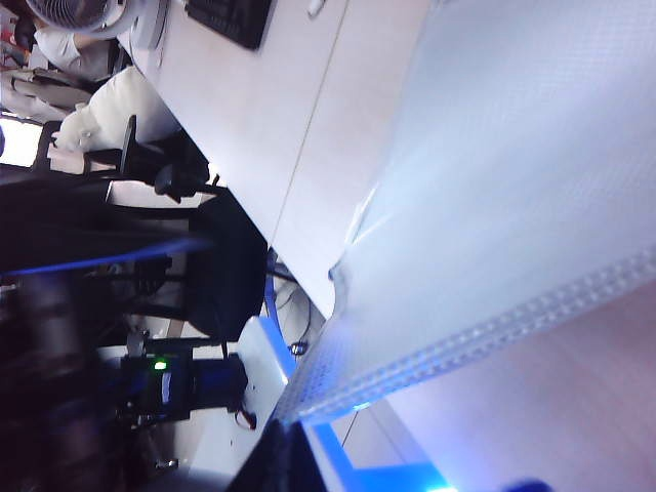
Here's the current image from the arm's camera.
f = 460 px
Question: depth check: the spot at (484,178) beyond the spot at (567,416)?
Answer: Yes

Question: I want to know how far the spot at (285,107) is from the camera. Round it. Reply in plain English.
Answer: The camera's distance to the spot at (285,107) comes out to 56 cm.

Question: For this image, determine the depth of the spot at (159,342). Round it. Reply in plain English.
Answer: Relative to the camera, the spot at (159,342) sits at a depth of 54 cm.

Question: Range to the spot at (488,108)? Round it. Reply in plain English.
Answer: The range from the camera to the spot at (488,108) is 31 cm.

Question: Which has the lower depth value, the spot at (494,474) or the spot at (92,86)? Reply in plain English.
Answer: Between the spot at (494,474) and the spot at (92,86), the one that comes first in depth is the spot at (494,474).

